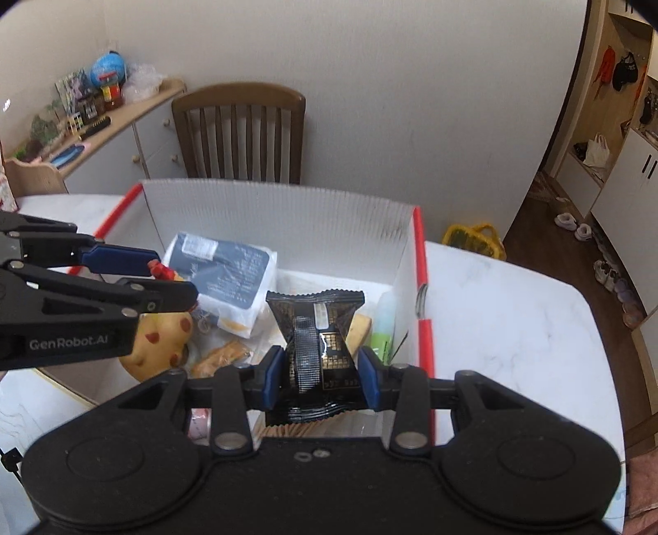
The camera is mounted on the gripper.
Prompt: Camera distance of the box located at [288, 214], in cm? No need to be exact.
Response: roughly 28 cm

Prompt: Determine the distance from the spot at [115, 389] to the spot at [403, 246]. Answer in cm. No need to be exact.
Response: roughly 31 cm

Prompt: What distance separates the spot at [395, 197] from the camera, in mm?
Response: roughly 1091 mm

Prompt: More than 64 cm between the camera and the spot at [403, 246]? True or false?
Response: false

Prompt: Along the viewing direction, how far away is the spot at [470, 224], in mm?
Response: roughly 1124 mm

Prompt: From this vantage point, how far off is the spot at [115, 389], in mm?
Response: roughly 231 mm

